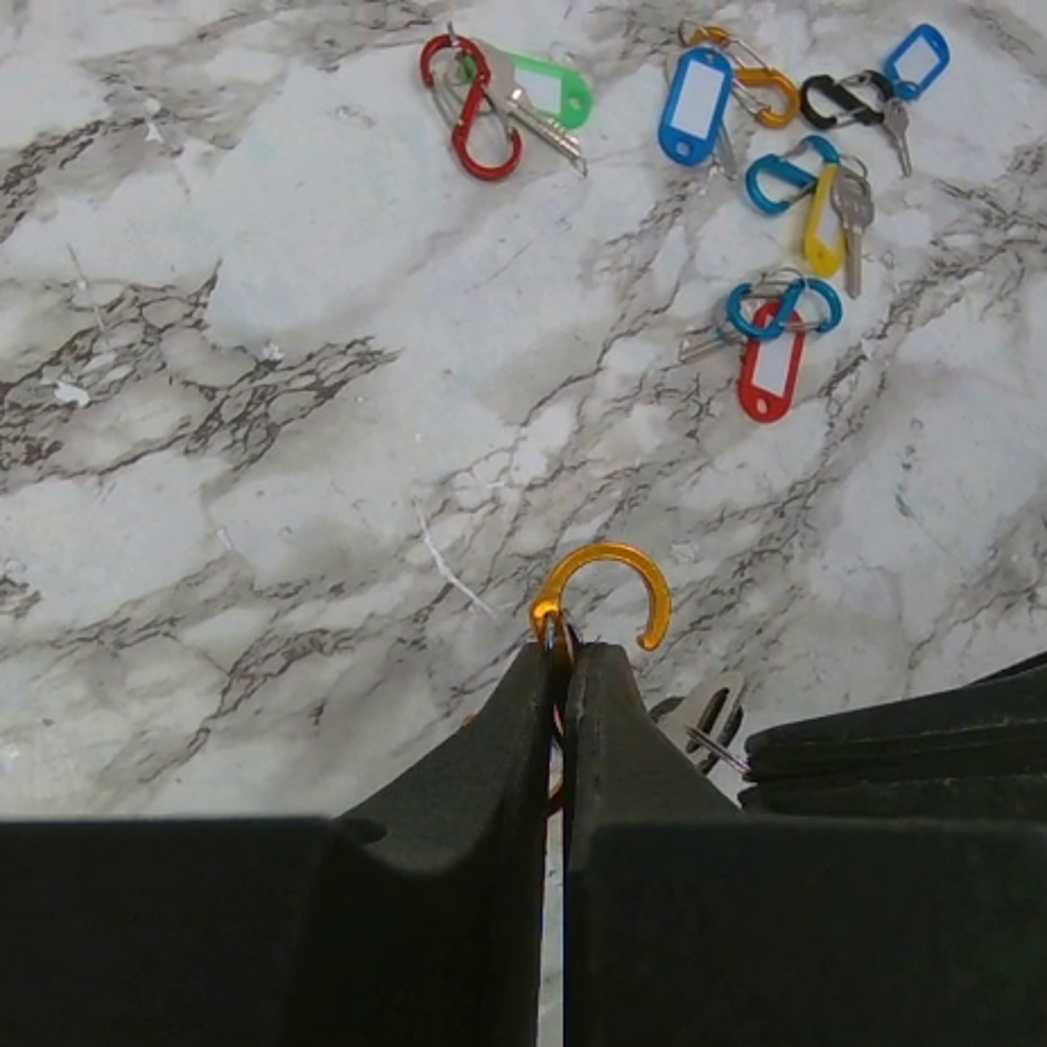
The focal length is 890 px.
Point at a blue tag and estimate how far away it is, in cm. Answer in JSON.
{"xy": [702, 80], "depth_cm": 33.9}
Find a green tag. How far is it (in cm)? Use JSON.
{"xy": [555, 89], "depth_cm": 32.0}
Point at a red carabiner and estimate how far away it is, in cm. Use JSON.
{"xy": [439, 44], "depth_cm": 30.0}
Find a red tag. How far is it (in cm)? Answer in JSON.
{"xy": [772, 360], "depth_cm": 33.3}
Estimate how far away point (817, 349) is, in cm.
34.6
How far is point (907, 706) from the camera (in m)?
0.130
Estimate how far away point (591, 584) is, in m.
0.294
